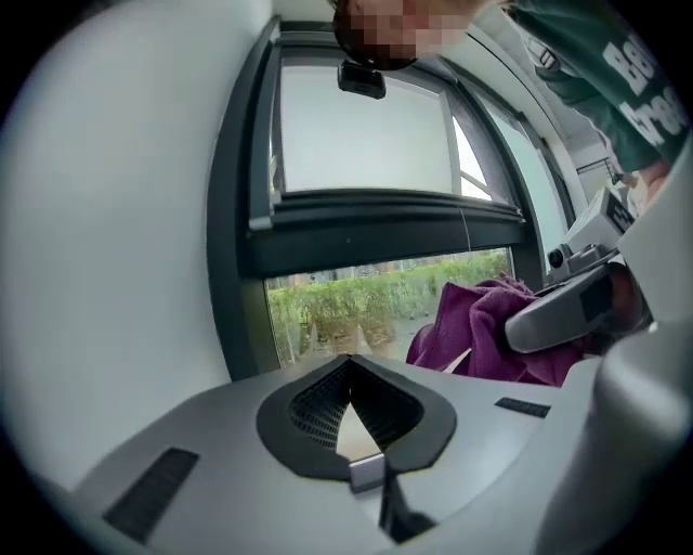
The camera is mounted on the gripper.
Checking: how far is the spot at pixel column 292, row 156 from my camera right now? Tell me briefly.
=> I'd estimate 43.2 centimeters.
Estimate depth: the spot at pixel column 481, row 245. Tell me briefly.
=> 35.1 centimeters from the camera.
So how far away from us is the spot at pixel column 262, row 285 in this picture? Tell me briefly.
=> Maybe 24.2 centimeters.
